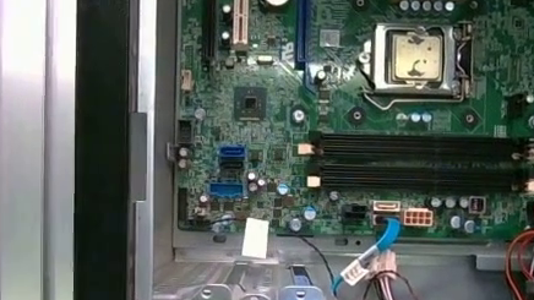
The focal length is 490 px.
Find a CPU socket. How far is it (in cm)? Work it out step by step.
Pixel: (417, 63)
Opposite edges: (359, 62), (470, 62)
Size in pixels = 470 − 359 = 111 px
Physical size ≈ 7.5 cm
Depth = focal length × physical size / size in pixels = 490 × 7.5 / 111 = 33.1 cm
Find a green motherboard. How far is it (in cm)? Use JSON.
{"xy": [365, 56], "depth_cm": 32.4}
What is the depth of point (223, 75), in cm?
32.8
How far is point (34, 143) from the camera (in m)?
0.349
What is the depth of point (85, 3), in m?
0.170
